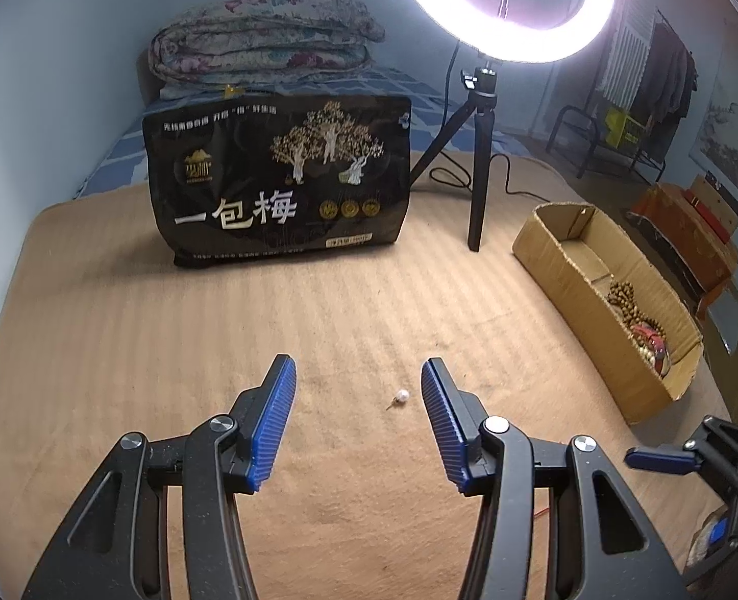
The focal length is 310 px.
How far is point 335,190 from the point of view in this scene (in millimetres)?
267

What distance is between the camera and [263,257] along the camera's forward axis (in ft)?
0.96

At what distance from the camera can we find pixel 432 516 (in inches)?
6.60

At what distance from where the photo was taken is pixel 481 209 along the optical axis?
0.33 meters

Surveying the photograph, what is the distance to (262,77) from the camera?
74.4cm

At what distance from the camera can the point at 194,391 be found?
198mm

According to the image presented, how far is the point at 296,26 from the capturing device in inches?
25.35

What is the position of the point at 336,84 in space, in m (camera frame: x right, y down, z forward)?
(-0.095, -0.671, 0.814)

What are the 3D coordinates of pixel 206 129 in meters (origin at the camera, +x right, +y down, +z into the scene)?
(-0.128, -0.135, 0.200)

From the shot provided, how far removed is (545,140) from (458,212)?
6.908ft

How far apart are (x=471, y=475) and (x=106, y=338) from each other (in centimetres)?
28.9

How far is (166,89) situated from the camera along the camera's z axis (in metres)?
0.63

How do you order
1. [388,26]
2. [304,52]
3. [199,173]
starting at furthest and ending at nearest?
1. [388,26]
2. [304,52]
3. [199,173]

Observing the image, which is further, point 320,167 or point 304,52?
point 304,52

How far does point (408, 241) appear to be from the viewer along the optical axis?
33.6 cm

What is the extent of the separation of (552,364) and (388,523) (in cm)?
19.9

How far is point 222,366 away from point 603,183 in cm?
226.3

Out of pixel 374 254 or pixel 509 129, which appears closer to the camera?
pixel 374 254

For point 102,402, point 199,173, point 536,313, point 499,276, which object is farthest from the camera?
point 499,276

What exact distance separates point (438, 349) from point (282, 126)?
0.22 m

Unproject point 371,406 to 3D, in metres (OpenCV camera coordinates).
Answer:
(0.002, 0.076, 0.215)

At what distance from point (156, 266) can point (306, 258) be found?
156mm
